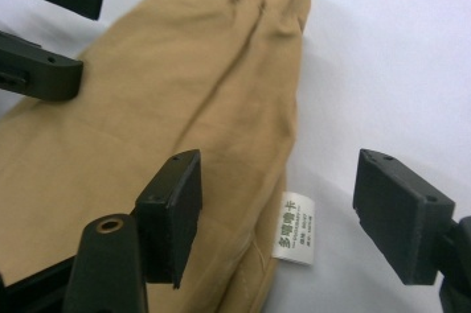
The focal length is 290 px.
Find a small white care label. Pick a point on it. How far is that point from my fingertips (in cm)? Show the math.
Where the fingertips would meet: at (274, 176), depth ≈ 11.2 cm
Small white care label: at (295, 229), depth ≈ 11.8 cm
Forward = object depth - fingertip depth = 11.8 - 11.2 = 0.6 cm
Right of the fingertips ≈ 0.9 cm
Down from the fingertips ≈ 2.2 cm
Straight-line distance = √(forward² + right² + down²) = √(0.6² + 0.9² + 2.2²) = 2.5 cm
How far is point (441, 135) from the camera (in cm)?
12.9
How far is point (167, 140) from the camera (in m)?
0.14
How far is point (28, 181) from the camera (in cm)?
13.3
